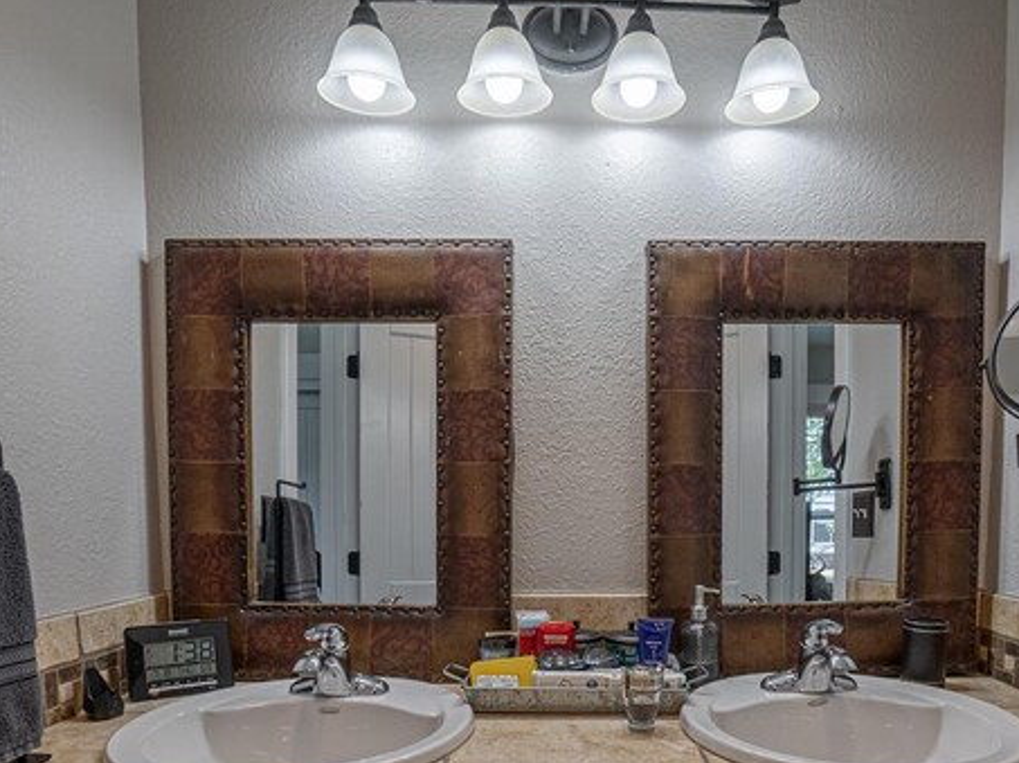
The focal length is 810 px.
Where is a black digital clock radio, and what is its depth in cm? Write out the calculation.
Pixel: (178, 658)
Opposite edges: (127, 665), (230, 651)
Span in pixels = sqrt((230 - 127)**2 + (665 - 651)**2) = 104 px
Actual span ~ 16.1 cm
Depth = focal length * actual span / span in pixels = 810 * 16.1 / 104 = 125.4 cm
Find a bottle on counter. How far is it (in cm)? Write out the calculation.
Pixel: (700, 640)
Opposite edges: (698, 685), (700, 586)
Span in pixels = sqrt((700 - 698)**2 + (685 - 586)**2) = 99 px
Actual span ~ 15.6 cm
Depth = focal length * actual span / span in pixels = 810 * 15.6 / 99 = 127.6 cm
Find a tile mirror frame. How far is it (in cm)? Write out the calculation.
Pixel: (226, 428)
Opposite edges: (316, 239), (374, 671)
Span in pixels = sqrt((374 - 316)**2 + (671 - 239)**2) = 436 px
Actual span ~ 71.1 cm
Depth = focal length * actual span / span in pixels = 810 * 71.1 / 436 = 132.1 cm
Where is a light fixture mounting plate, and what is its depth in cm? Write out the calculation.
Pixel: (570, 37)
Opposite edges: (522, 32), (615, 41)
Span in pixels = sqrt((615 - 522)**2 + (41 - 32)**2) = 93 px
Actual span ~ 14.8 cm
Depth = focal length * actual span / span in pixels = 810 * 14.8 / 93 = 128.9 cm
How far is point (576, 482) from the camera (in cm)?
136.2
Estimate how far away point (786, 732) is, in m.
1.214
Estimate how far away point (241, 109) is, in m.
1.351
